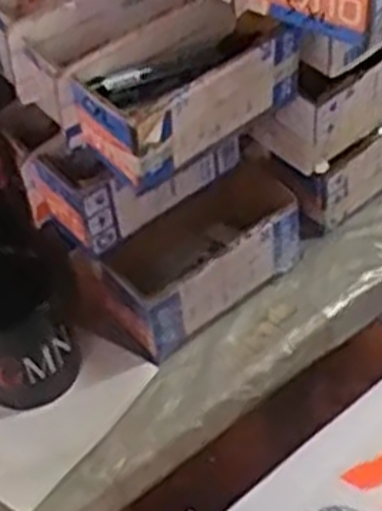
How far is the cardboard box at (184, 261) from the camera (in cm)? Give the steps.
Edges: (78, 319), (297, 202)
True size ≈ 20.0 cm
Size in pixels = √((297 - 78)² + (319 - 202)²) = 248 px
Focal length ≈ 950 px
Distance from the camera = focal length × true size / size in pixels = 950 × 20.0 / 248 = 76.6 cm
